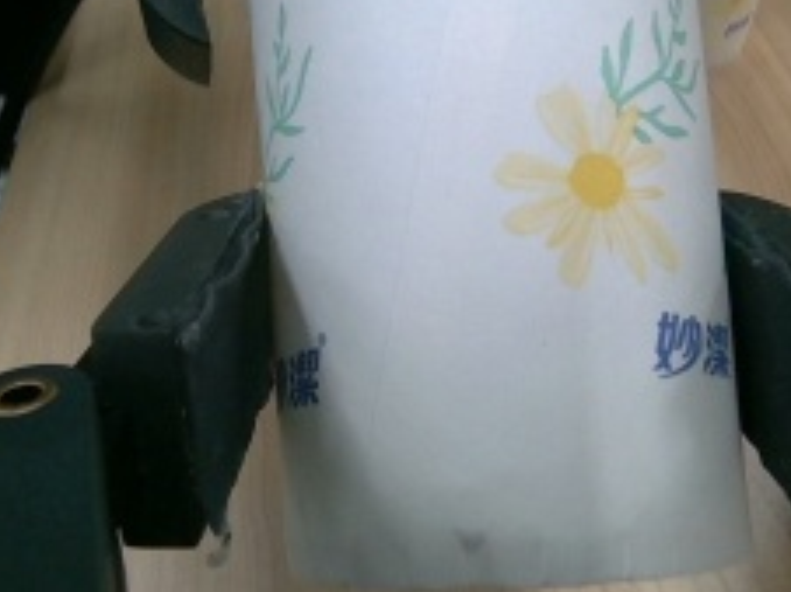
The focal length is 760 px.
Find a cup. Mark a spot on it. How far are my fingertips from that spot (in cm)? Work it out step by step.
Where the fingertips would meet: at (485, 250), depth ≈ 11.2 cm
Cup: at (491, 190), depth ≈ 6.8 cm
Forward = object depth - fingertip depth = 6.8 - 11.2 = -4.4 cm
Right of the fingertips ≈ -0.3 cm
Down from the fingertips ≈ -0.8 cm
Straight-line distance = √(forward² + right² + down²) = √((-4.4)² + (-0.3)² + (-0.8)²) = 4.5 cm
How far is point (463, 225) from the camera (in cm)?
6.8
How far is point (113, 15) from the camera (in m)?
0.43
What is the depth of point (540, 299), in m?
0.07
